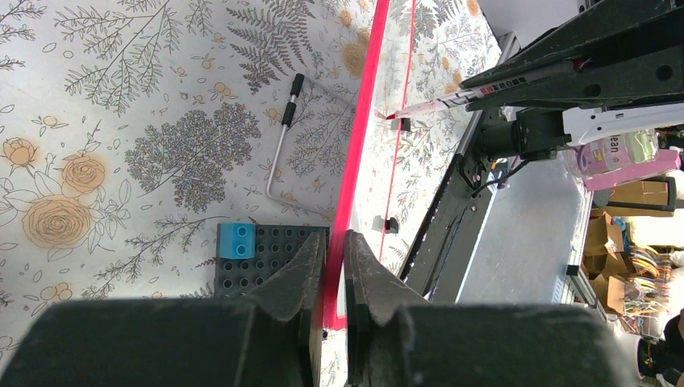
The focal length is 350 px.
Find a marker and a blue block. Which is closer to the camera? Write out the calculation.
Marker: pixel (459, 98), depth ≈ 24.1 cm
Blue block: pixel (235, 238), depth ≈ 31.4 cm
Comparison: 24.1 < 31.4
Closer to the camera: marker
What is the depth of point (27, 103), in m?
0.251
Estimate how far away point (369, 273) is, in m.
0.096
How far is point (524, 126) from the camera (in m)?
0.550
